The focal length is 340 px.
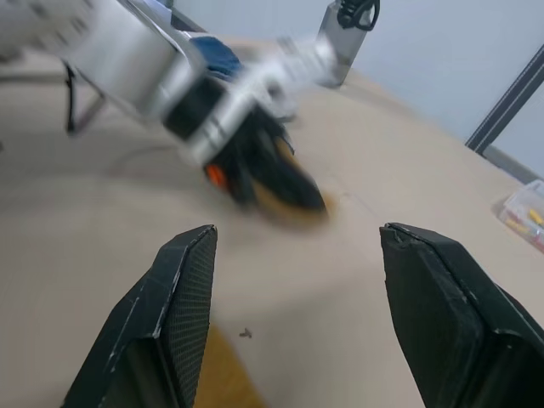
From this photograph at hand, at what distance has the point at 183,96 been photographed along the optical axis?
0.22 meters

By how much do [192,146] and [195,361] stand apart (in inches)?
7.05

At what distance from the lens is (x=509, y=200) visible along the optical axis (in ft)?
1.53

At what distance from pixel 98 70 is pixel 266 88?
0.11 metres

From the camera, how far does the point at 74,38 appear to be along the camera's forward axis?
186 mm

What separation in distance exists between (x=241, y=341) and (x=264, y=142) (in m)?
0.14

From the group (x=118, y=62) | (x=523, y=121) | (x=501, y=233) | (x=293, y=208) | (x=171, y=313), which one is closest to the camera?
(x=171, y=313)

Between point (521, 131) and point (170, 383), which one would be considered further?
point (521, 131)

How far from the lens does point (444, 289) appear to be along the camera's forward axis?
6.4cm

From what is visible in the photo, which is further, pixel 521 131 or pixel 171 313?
pixel 521 131

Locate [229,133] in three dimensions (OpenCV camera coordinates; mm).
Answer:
(-26, -48, 232)

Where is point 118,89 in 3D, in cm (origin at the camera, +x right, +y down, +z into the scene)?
(-9.0, -6.9, 20.3)

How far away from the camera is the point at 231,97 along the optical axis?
0.742ft

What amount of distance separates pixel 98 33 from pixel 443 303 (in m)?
0.21

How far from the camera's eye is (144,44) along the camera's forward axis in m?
0.20

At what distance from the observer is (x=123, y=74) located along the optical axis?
199 mm

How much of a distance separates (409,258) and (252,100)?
0.18 m

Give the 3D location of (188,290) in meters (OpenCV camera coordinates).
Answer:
(-0.017, 0.019, 0.072)

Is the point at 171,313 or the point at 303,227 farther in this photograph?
the point at 303,227

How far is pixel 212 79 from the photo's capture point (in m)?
0.23

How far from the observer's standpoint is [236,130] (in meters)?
0.23

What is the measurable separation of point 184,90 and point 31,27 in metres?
0.09

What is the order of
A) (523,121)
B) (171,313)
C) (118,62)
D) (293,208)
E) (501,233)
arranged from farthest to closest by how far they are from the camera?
(523,121)
(501,233)
(293,208)
(118,62)
(171,313)
